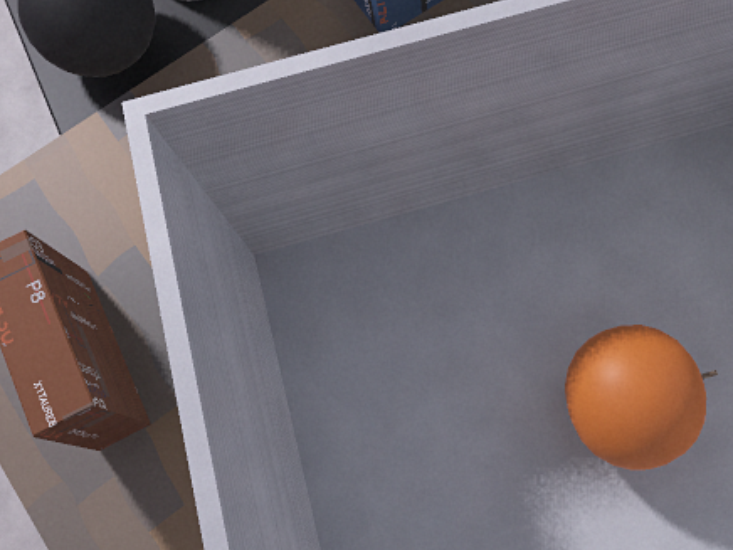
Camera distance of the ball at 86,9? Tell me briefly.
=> It's roughly 18.2 inches from the lens.
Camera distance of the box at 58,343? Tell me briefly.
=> It's roughly 15.7 inches from the lens.
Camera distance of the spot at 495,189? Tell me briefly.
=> It's roughly 18.5 inches from the lens.
